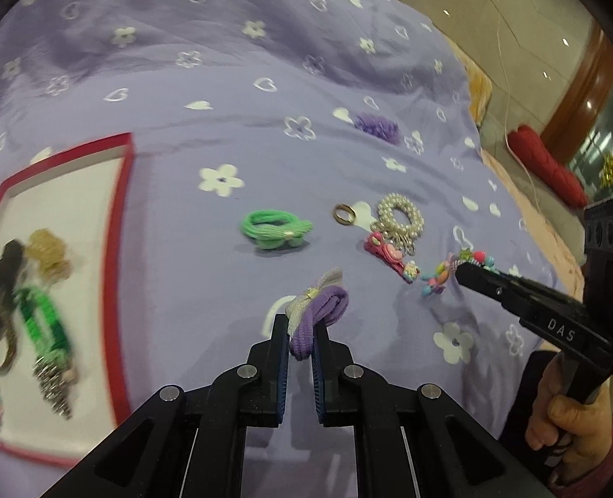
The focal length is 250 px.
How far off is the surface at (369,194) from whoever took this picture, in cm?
27.9 centimetres
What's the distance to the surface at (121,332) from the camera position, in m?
0.123 metres
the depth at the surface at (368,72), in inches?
17.8 inches
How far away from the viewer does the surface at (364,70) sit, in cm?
44.7 centimetres
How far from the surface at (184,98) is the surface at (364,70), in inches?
15.2 inches
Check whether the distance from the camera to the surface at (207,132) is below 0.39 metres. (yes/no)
Yes
